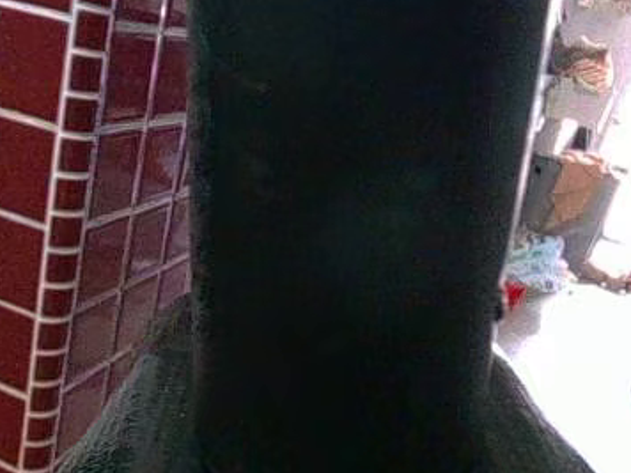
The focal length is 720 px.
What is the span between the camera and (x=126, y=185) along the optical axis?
33.8cm

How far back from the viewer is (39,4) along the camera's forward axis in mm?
278

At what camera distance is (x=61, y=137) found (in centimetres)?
29.2

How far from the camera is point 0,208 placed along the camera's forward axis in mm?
313

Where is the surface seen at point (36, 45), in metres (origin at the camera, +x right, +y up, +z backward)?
(-0.113, 0.077, -0.284)

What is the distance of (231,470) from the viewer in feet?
0.194

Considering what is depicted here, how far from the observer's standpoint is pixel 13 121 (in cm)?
29.8

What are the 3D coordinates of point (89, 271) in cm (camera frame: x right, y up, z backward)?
(-10.8, -1.7, -33.4)

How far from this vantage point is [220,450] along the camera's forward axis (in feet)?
0.195

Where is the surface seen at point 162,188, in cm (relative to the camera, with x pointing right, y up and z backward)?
(-8.1, 2.5, -37.4)

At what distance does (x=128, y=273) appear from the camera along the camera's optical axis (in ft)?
1.219

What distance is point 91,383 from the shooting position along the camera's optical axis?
1.226 ft
